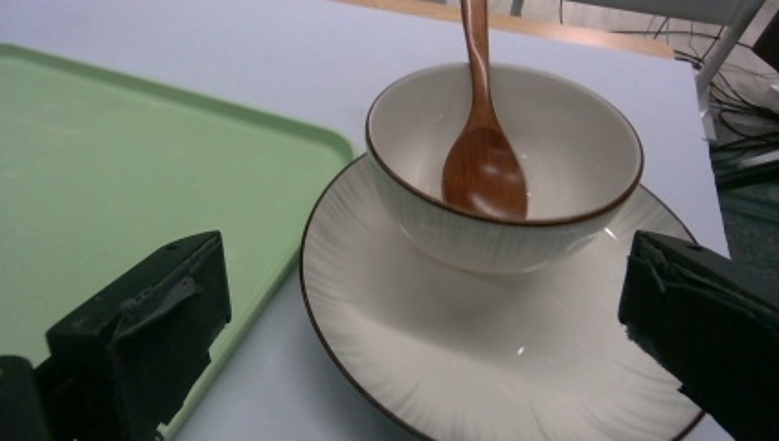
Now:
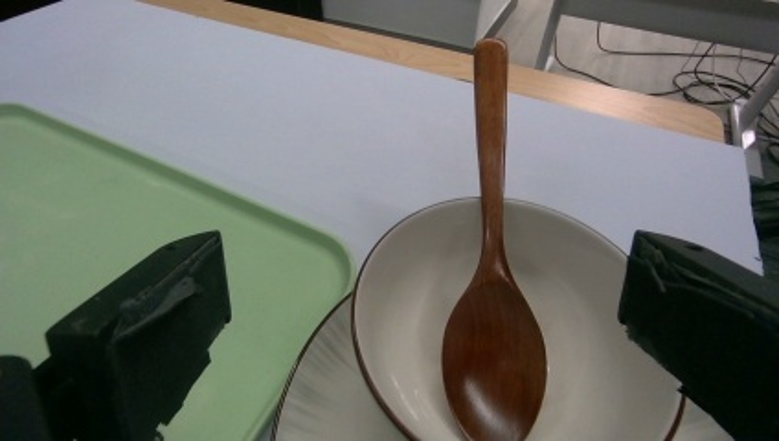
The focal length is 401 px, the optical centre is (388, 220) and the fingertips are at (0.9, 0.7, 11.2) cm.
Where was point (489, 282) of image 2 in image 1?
[479, 127]
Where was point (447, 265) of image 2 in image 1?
[441, 131]
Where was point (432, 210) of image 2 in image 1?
[423, 74]
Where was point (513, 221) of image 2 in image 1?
[501, 85]
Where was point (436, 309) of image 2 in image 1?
[435, 163]
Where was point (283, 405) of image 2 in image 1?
[304, 248]
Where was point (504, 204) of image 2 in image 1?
[490, 67]
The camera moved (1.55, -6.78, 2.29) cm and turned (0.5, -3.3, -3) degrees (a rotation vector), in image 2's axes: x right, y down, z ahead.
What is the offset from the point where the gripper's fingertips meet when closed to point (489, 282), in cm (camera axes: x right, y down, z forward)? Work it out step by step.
Match in image 1: (479, 127)
Lens distortion: small
Without the rotation = (479, 127) rotated by (-0.5, 3.3, 3) degrees = (508, 135)
Shift in y = 135 − 282 = -147 px
Pixels from centre = 135 − 220 = -85 px
Depth = (focal length × move down − pixels from centre × move ahead) ÷ shift = (401 × (-6.78) − (-85) × 2.29) ÷ (-147) = (-2718.78 − (-194.65)) ÷ (-147) = -2524.13 ÷ (-147) = 17.2 cm
Right of the camera = (x − centre x) × depth ÷ focal length = (489 − 388) × 17.2 ÷ 401 = 4.3 cm
Down from the camera = (y − centre y) × depth ÷ focal length = (282 − 220) × 17.2 ÷ 401 = 2.7 cm
Offset = (right, down, depth) − fingertips = (4.3, 2.7, 17.2) − (0.9, 0.7, 11.2) = (3.4, 2.0, 6.0) cm
Is that point where the fingertips would close? no
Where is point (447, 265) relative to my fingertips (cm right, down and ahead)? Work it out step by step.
Match in image 1: (441, 131)
Lens distortion: small
Without the rotation = (441, 131) rotated by (-0.5, 3.3, 3) degrees = (469, 137)
Shift in y = 137 − 265 = -128 px
Pixels from centre = 137 − 220 = -83 px
Depth = (focal length × move down − pixels from centre × move ahead) ÷ shift = (401 × (-6.78) − (-83) × 2.29) ÷ (-128) = (-2718.78 − (-190.07)) ÷ (-128) = -2528.71 ÷ (-128) = 19.8 cm
Right of the camera = (x − centre x) × depth ÷ focal length = (447 − 388) × 19.8 ÷ 401 = 2.9 cm
Down from the camera = (y − centre y) × depth ÷ focal length = (265 − 220) × 19.8 ÷ 401 = 2.2 cm
Offset = (right, down, depth) − fingertips = (2.9, 2.2, 19.8) − (0.9, 0.7, 11.2) = (2.0, 1.5, 8.6) cm
Is that point where the fingertips would close? no
